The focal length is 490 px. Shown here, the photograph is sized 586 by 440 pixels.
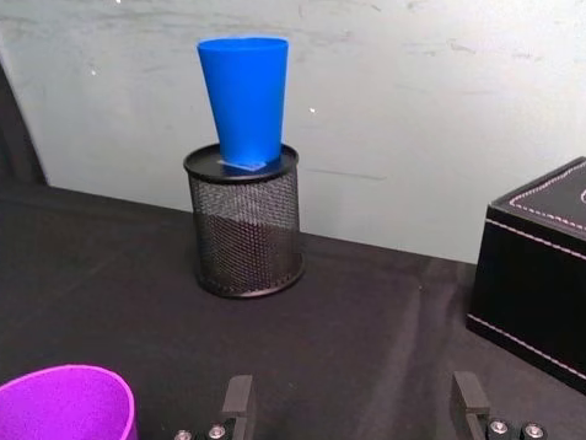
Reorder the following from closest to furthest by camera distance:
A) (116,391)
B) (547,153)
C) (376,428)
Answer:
(116,391) → (376,428) → (547,153)

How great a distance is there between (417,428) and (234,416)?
0.478 ft

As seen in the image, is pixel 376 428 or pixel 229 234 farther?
pixel 229 234

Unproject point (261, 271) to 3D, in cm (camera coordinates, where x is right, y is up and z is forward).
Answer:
(-2.3, -3.8, 35.9)

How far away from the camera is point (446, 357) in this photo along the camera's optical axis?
30.3cm

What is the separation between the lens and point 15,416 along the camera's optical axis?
18.6 centimetres

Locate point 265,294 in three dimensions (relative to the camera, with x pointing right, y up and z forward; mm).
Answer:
(-20, -56, 366)

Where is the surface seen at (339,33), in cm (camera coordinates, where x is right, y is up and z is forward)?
(6.1, 24.0, 62.7)

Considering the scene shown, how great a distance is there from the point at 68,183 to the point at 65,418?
90.6 cm

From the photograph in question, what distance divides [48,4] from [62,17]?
0.030 metres

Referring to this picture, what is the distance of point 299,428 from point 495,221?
0.539 ft

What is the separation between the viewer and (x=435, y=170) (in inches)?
25.54

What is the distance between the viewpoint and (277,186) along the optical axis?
0.336 metres

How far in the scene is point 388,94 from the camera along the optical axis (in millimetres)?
631

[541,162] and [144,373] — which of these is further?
[541,162]

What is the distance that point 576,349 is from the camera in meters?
0.265

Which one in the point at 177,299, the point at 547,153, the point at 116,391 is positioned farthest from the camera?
the point at 547,153

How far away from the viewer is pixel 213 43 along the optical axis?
34.9 centimetres

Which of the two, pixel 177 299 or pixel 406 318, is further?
pixel 177 299

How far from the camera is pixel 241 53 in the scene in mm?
313

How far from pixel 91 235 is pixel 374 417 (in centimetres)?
32.7

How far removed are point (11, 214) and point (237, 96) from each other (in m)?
0.326

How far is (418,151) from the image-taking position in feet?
2.127
